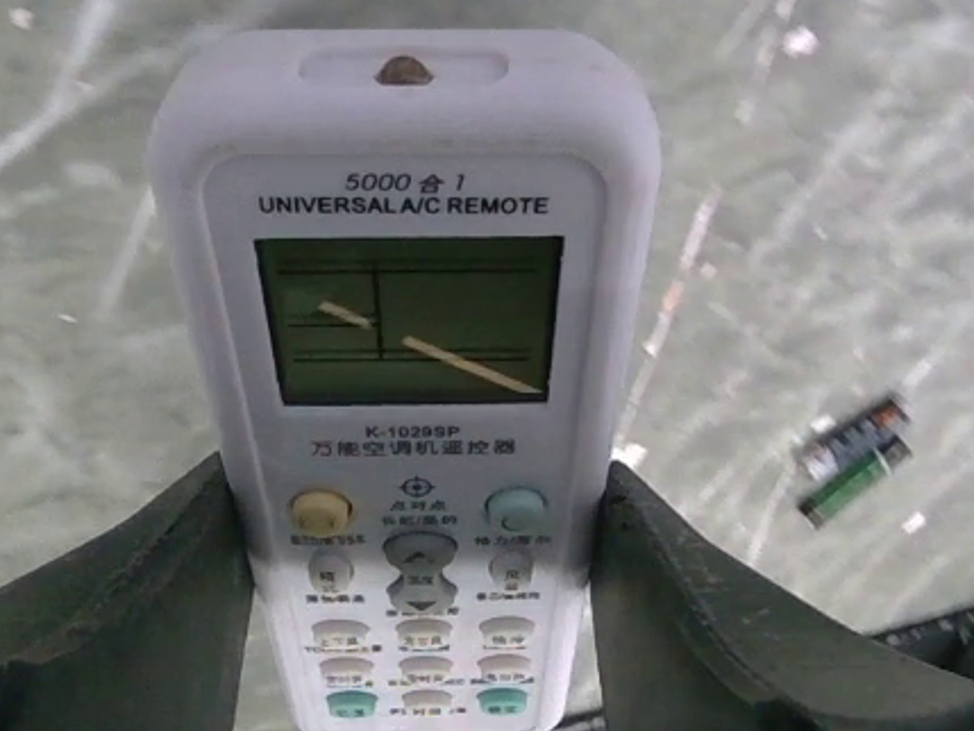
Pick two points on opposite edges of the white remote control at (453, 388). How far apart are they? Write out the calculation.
Real span: about 4.7 cm
Edge pixels: (207, 388), (620, 388)
Apparent span = 620 - 207 = 413 px
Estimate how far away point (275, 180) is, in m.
0.091
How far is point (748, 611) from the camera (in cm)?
8.7
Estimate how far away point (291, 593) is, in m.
0.138
